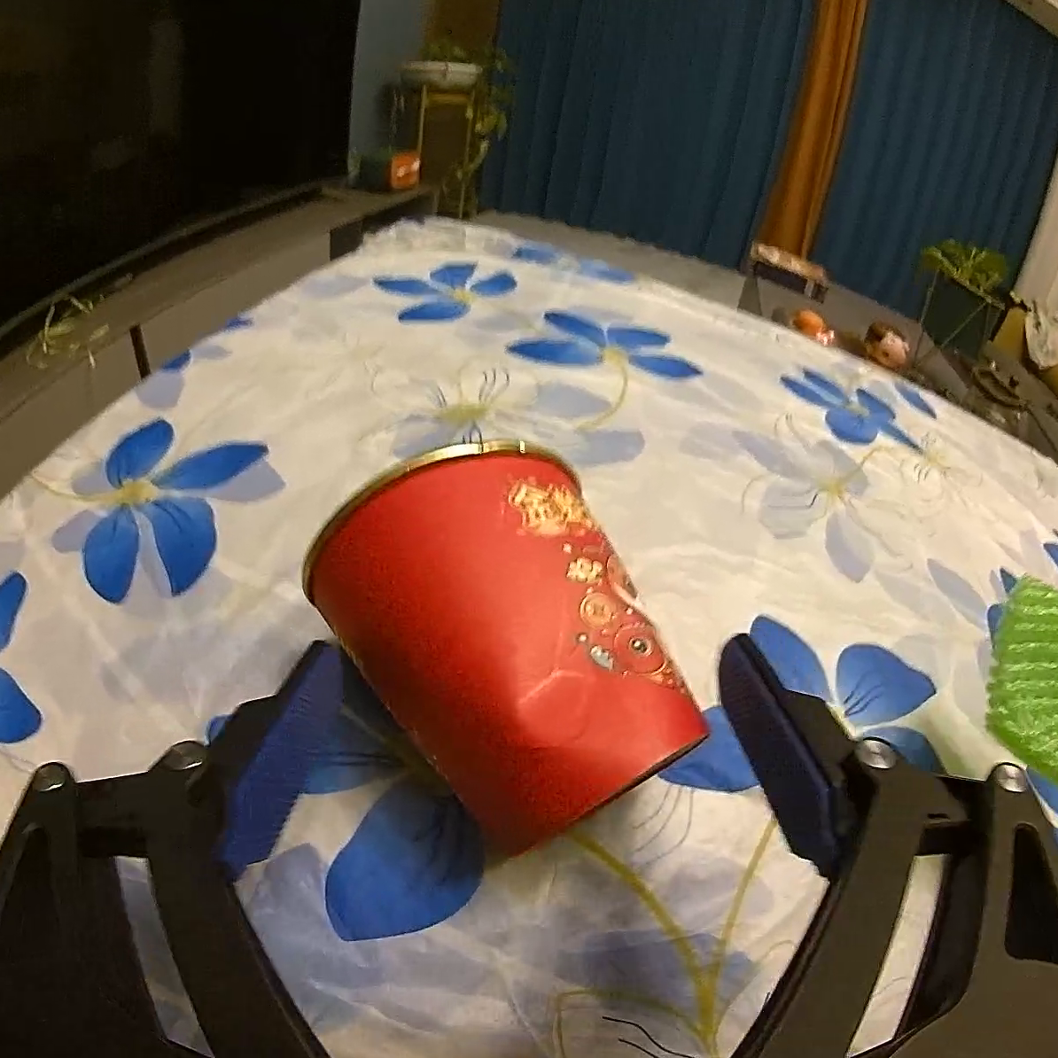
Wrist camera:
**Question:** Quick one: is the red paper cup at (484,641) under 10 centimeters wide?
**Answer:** yep

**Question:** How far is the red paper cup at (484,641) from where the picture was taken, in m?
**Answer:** approximately 0.102 meters

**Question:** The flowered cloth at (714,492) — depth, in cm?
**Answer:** approximately 22.8 centimeters

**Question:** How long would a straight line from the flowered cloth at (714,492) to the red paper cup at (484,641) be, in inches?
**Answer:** approximately 6.2 inches

